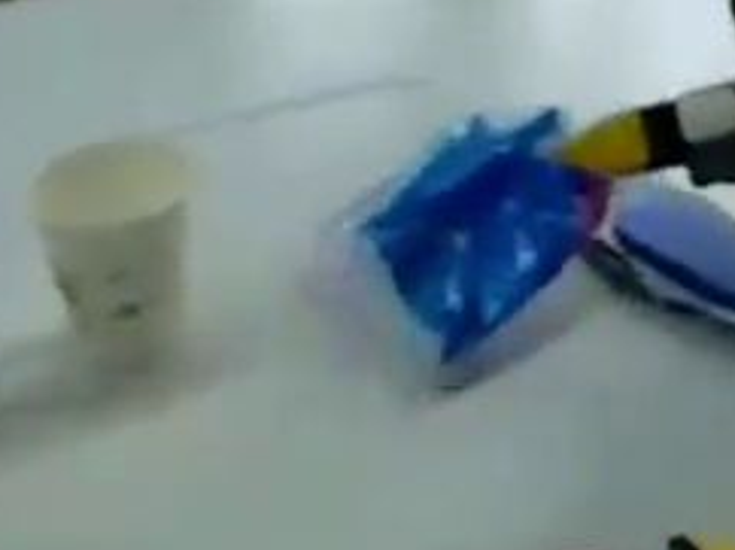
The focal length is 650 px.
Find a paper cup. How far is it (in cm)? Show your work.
Location: (110, 199)
Opposite edges: (99, 355), (116, 140)
Apparent size = √((116 − 99)² + (355 − 140)²) = 216 px
True size ≈ 9.4 cm
Distance from the camera = focal length × true size ÷ apparent size = 650 × 9.4 ÷ 216 = 28.3 cm
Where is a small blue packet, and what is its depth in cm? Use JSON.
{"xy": [484, 220], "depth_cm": 28.7}
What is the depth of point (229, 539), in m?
0.211
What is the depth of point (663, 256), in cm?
33.7
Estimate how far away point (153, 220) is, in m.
0.234
